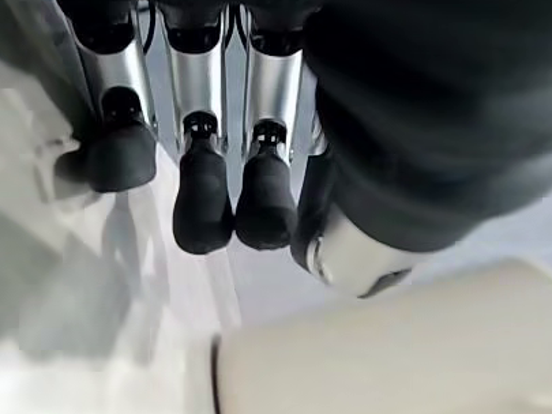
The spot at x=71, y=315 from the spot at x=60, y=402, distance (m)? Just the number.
0.017
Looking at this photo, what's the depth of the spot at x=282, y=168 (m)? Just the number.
0.139
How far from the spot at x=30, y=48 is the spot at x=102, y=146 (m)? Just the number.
0.028
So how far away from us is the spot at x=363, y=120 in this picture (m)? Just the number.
0.068
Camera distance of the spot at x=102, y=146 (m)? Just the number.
0.110
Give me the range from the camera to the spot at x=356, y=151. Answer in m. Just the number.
0.073
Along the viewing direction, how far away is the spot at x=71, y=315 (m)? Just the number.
0.084
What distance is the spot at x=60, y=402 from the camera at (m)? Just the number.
0.073
